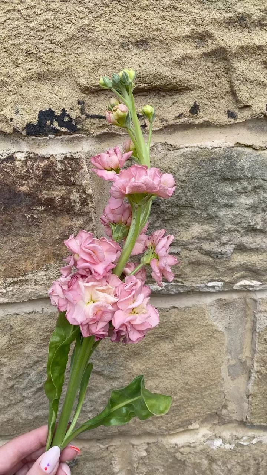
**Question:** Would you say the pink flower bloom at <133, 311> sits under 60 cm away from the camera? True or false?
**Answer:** True

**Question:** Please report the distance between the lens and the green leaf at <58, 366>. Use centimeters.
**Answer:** 42.0

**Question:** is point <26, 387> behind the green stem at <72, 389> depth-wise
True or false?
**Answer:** True

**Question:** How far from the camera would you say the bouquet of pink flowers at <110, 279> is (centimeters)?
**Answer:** 38.7

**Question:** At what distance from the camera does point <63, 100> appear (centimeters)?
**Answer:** 47.2

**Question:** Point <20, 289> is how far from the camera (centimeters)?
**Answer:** 52.0

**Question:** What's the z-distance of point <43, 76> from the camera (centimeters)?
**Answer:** 46.4

